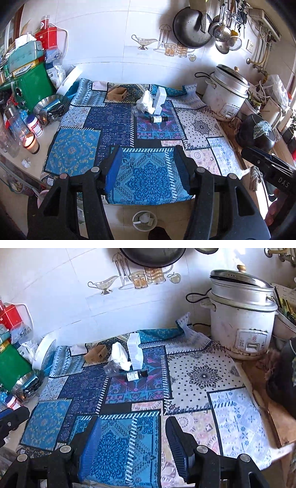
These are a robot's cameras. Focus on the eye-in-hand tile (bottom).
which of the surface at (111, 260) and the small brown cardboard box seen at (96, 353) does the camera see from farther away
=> the small brown cardboard box seen at (96, 353)
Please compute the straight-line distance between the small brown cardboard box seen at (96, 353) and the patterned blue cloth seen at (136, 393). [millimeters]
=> approx. 316 millimeters
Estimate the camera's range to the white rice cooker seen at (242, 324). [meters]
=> approx. 0.362 meters
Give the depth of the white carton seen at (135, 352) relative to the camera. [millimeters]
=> approx. 469 millimeters
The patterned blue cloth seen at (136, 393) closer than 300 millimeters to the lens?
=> no
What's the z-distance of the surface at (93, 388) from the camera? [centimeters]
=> approx. 49.2 centimeters
